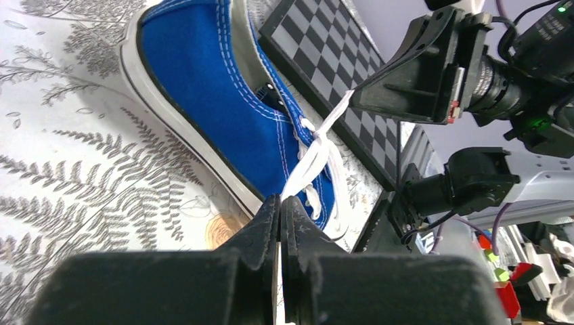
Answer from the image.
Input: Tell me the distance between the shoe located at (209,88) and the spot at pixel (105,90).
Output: 8 centimetres
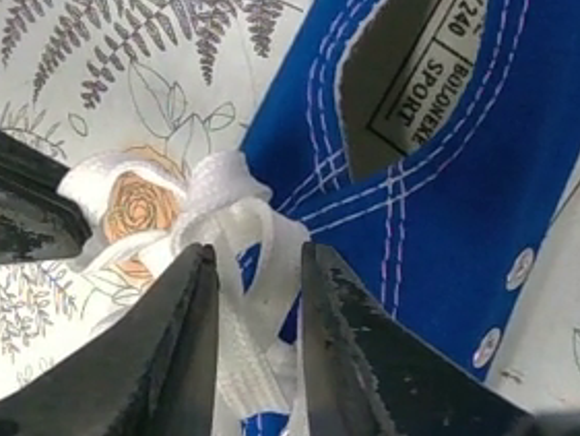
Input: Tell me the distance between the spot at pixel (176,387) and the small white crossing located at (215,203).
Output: 6 centimetres
